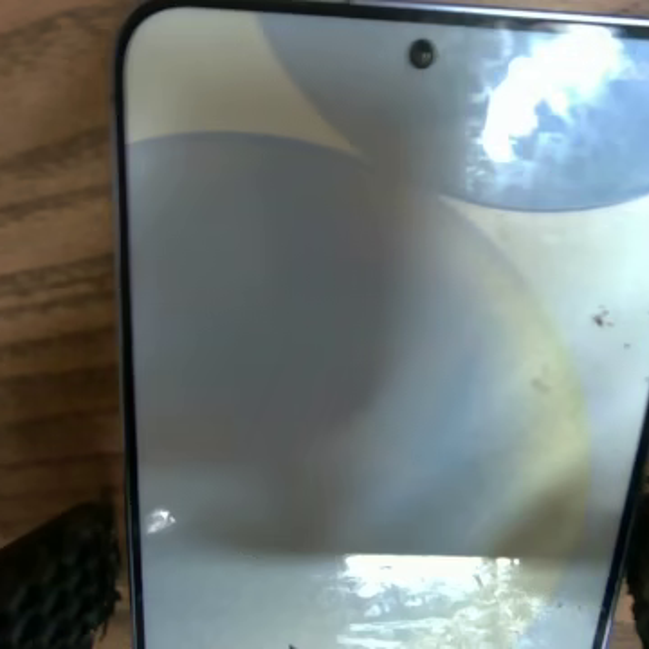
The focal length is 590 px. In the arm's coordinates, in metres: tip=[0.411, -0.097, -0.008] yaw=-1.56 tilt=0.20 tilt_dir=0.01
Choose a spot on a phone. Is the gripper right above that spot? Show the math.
Phone: at (415, 173)
Spot straight below the gripper: (344, 533)
Gap right in the image ≈ 0.010 m
Gap up in the image ≈ 0.056 m
Image right, in the arm's axes = (cos(yaw), sin(yaw)) = (cos(-1.56), sin(-1.56)) = (0.011, -1.000)
Image up, in the arm's axes = (-sin(yaw), cos(yaw)) = (1.000, 0.011)
Move = gap right · image right + gap up · image up = 0.010 · (0.011, -1.000) + 0.056 · (1.000, 0.011) = (0.056, -0.009) m
Target = tip + move = (0.411, -0.097) + (0.056, -0.009) = (0.467, -0.106) m
Length of the move = √(0.056² + (-0.009)²) = 0.057 m
Lined up (within 0.02 m)? 0.057 ≥ 0.02, so no
